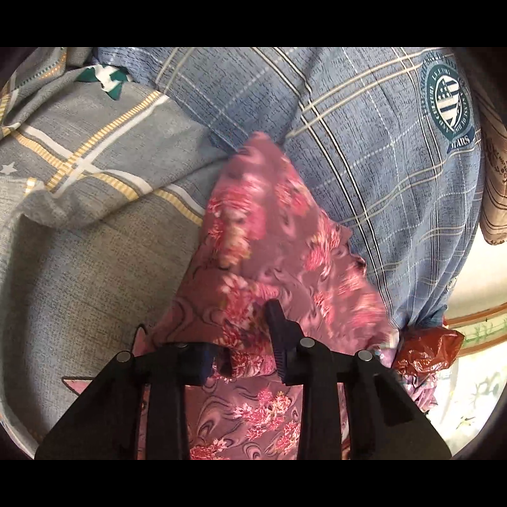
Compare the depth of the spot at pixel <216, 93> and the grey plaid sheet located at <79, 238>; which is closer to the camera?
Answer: grey plaid sheet located at <79, 238>
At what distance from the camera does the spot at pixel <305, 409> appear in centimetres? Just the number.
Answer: 4.5
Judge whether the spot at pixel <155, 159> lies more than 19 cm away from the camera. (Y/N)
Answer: N
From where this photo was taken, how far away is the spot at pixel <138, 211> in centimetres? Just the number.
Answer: 10.3
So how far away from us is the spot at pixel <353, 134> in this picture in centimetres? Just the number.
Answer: 15.4
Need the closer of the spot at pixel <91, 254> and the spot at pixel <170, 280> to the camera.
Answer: spot at pixel <91, 254>
